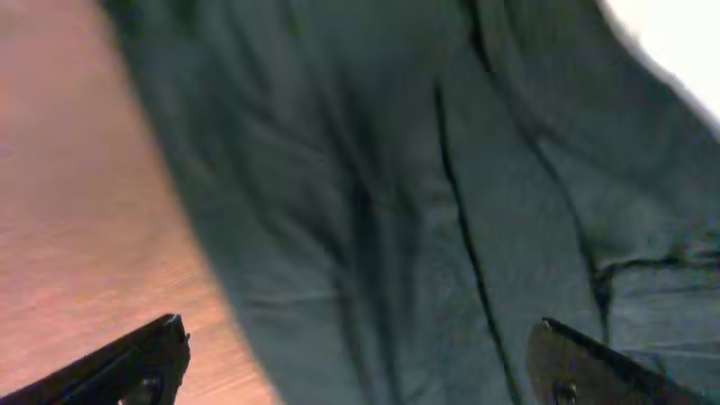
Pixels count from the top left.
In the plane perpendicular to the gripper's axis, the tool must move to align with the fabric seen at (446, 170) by 4.5cm right and 0.8cm up.
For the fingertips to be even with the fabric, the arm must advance 10.5cm.
